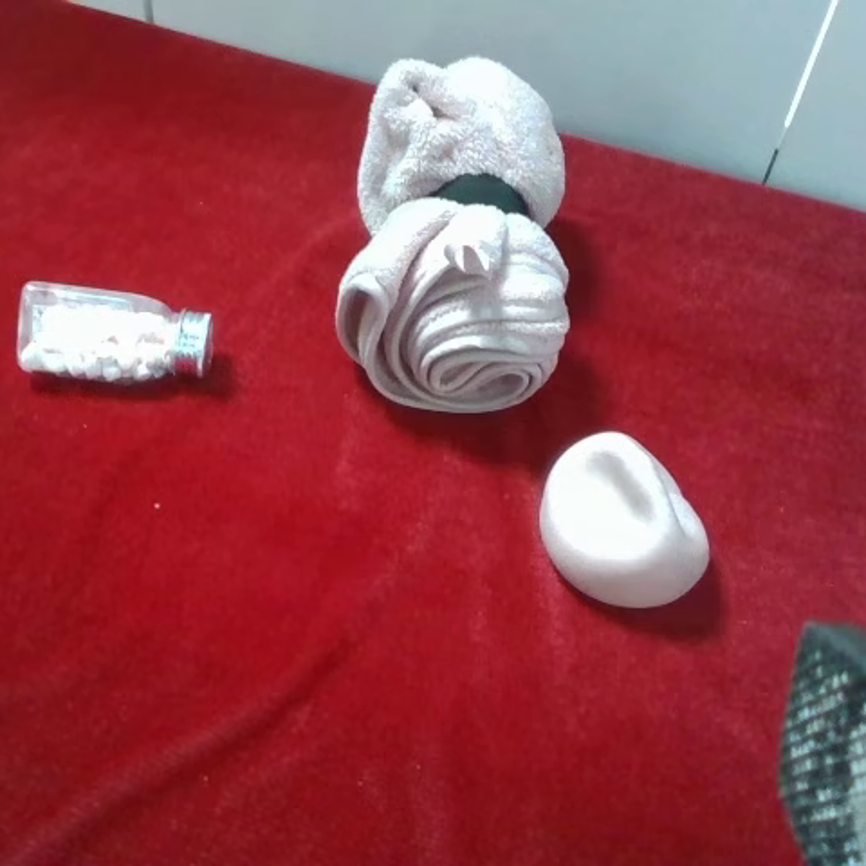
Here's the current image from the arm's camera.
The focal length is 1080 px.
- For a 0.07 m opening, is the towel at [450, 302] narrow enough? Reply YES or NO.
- NO
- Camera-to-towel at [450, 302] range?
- 0.464 m
